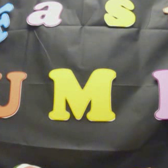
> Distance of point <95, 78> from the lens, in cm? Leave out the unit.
87.3
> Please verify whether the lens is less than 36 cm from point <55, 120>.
no
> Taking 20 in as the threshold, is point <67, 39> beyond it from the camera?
yes
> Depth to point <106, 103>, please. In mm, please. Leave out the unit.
843
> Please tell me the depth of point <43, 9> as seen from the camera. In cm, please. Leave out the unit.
100.5
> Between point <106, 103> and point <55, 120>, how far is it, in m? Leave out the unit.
0.289
